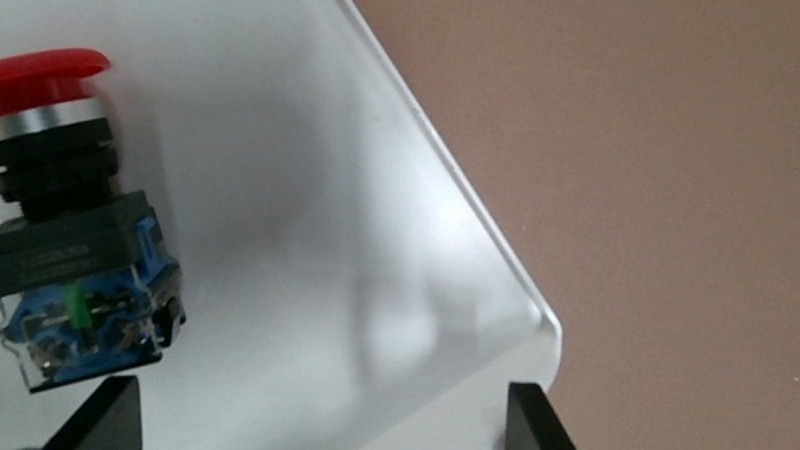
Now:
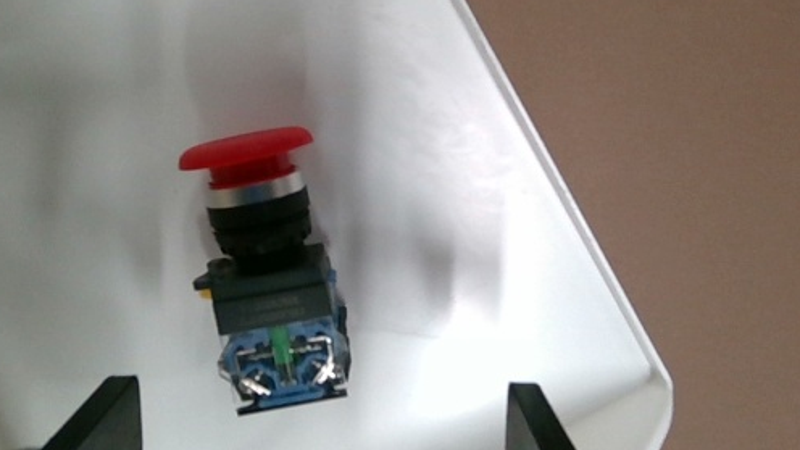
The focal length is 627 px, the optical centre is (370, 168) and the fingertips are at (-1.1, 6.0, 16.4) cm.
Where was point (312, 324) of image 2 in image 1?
[110, 277]
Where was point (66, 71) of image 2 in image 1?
out of view
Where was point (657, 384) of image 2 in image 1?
[546, 330]
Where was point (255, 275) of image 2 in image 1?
[37, 222]
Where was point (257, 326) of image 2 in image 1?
[43, 283]
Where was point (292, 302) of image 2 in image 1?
[81, 251]
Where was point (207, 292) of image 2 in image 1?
out of view
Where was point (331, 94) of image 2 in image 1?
[143, 18]
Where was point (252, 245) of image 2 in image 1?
[27, 186]
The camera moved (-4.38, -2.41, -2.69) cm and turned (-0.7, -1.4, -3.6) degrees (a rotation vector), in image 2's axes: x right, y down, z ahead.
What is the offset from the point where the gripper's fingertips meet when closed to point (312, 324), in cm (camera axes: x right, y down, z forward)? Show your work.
In image 1: (110, 277)
Lens distortion: small
Corrected for the turn = (110, 277) rotated by (0.7, 1.4, 3.6) degrees = (122, 252)
Parallax in x = 122 - 312 = -190 px
Pixels from centre = 122 - 370 = -248 px
Depth = (focal length × move right - pixels from centre × move ahead) / parallax = (627 × (-4.38) - (-248) × (-2.69)) / (-190) = (-2746.26 - 667.12) / (-190) = -3413.38 / (-190) = 18.0 cm
Right of the camera = (x - centre x) × depth / focal length = (312 - 370) × 18.0 / 627 = -1.7 cm
Down from the camera = (y - centre y) × depth / focal length = (324 - 168) × 18.0 / 627 = 4.5 cm
Offset = (right, down, depth) - fingertips = (-1.7, 4.5, 18.0) - (-1.1, 6.0, 16.4) = (-0.6, -1.5, 1.6) cm
If I closed now, would that point be between the fingertips? no
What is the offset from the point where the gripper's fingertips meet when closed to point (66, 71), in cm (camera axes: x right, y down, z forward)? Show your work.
In image 1: out of view, so can't triangulate
Depth by eye ≈ 19.9 cm
Right of the camera = (x - centre x) × depth / focal length = (66 - 370) × 19.9 / 627 = -9.6 cm
Down from the camera = (y - centre y) × depth / focal length = (71 - 168) × 19.9 / 627 = -3.1 cm
Offset = (right, down, depth) - fingertips = (-9.6, -3.1, 19.9) - (-1.1, 6.0, 16.4) = (-8.5, -9.1, 3.5) cm
If I closed now, would that point be between the fingertips? no
